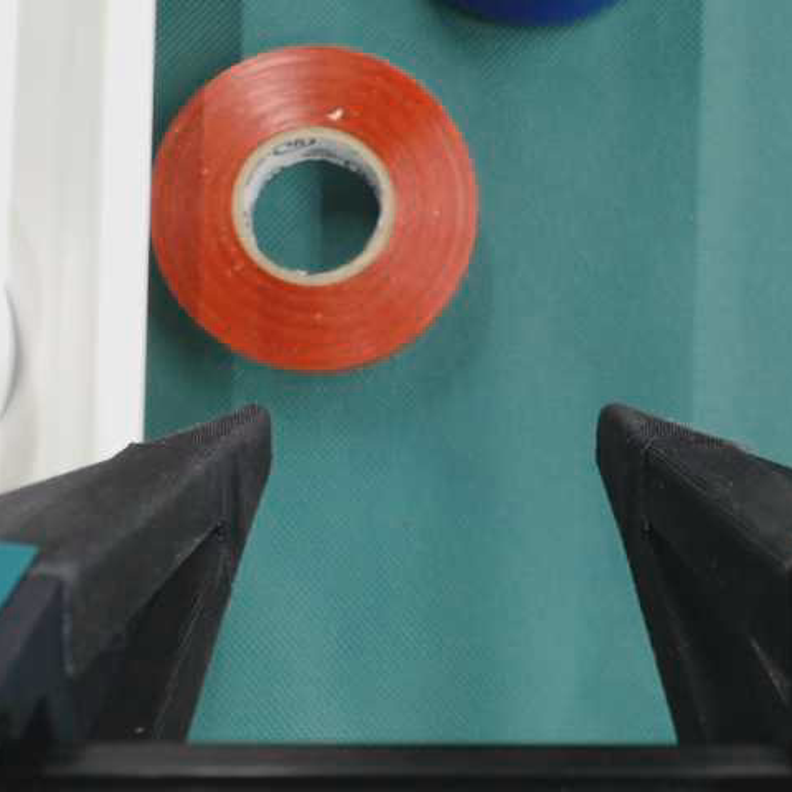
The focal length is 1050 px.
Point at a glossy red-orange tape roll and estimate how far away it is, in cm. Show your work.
Position in the image: (289, 106)
Edge pixels: (314, 48), (314, 370)
Span in the image = 370 - 48 = 322 px
Physical span ~ 7.4 cm
Distance = focal length * physical span / span in the image = 1050 * 7.4 / 322 = 24.1 cm
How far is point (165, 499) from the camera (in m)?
0.121
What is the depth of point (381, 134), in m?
0.240
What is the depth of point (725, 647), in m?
0.126
